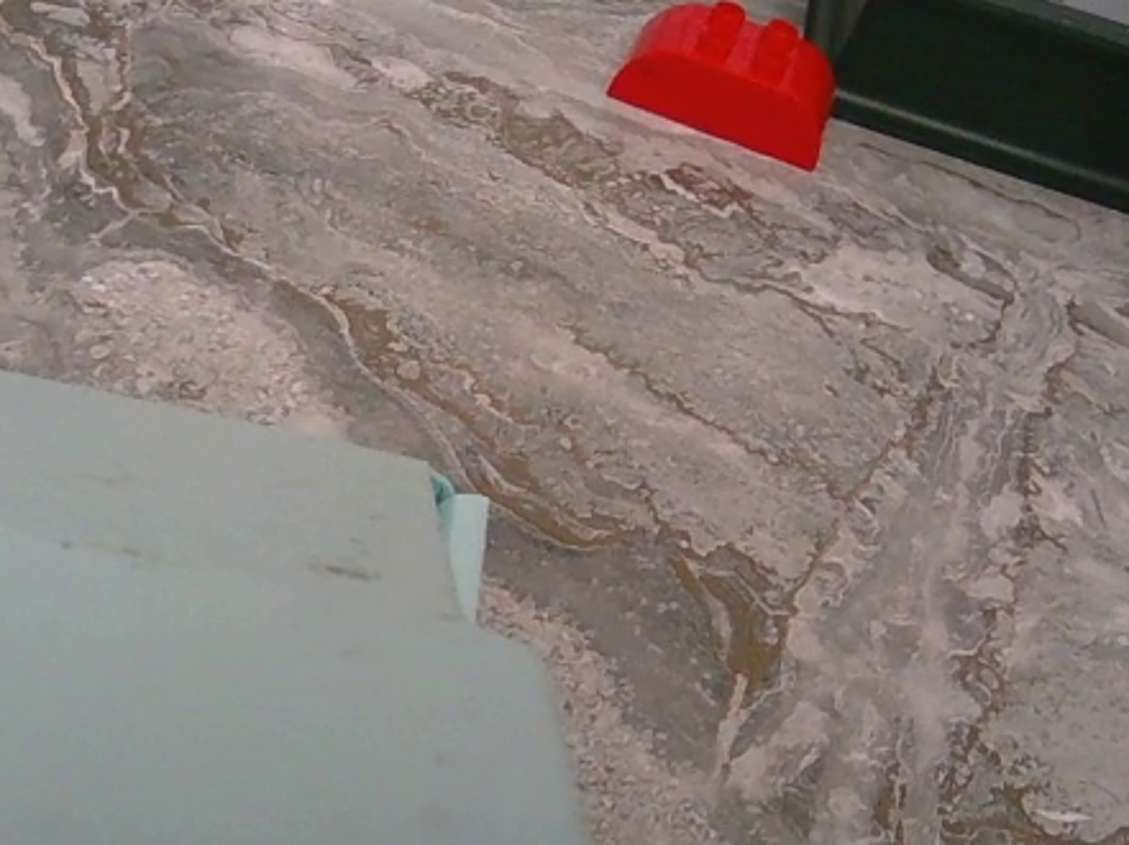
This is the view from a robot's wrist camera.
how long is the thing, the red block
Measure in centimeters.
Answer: roughly 5.8 cm
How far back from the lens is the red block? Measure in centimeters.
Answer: roughly 27.4 cm
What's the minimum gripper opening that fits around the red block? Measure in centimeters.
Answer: roughly 3.3 cm
